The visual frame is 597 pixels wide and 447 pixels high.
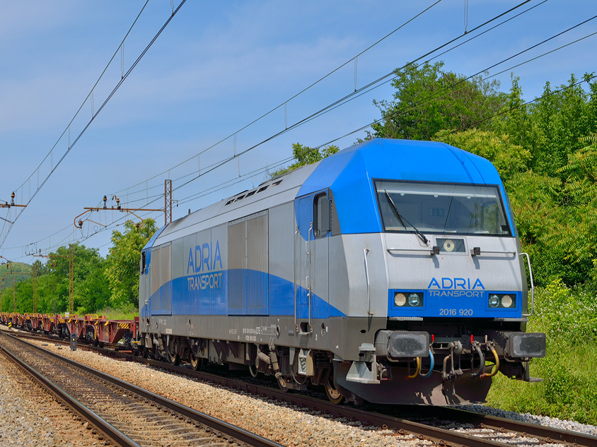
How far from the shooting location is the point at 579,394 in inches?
403

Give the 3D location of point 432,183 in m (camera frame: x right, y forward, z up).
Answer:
(1.99, 9.92, 0.60)

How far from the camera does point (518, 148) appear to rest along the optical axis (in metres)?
29.3

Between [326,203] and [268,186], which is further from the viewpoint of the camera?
[268,186]

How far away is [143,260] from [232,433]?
43.6ft

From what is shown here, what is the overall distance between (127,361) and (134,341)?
84cm

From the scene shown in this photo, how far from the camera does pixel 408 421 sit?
8996 mm

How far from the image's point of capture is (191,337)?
54.2 ft

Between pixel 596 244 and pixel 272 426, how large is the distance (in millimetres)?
12694

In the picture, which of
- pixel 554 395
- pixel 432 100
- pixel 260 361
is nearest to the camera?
pixel 554 395

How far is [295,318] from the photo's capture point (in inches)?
427

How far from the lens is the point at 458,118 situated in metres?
43.3

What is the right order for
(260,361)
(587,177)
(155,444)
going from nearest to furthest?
(155,444) → (260,361) → (587,177)

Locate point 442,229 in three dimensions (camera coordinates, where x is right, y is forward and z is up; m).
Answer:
(2.06, 9.53, -0.09)

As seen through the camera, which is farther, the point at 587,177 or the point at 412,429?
the point at 587,177

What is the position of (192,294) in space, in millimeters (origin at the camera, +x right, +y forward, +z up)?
(-2620, 16208, -1758)

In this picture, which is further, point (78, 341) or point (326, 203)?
point (78, 341)

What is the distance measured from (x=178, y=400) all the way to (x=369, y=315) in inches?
206

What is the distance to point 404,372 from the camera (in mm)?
9363

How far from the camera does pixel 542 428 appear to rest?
8412mm

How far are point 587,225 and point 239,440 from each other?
14.3m

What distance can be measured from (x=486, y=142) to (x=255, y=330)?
704 inches

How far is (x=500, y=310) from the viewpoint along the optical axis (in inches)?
373
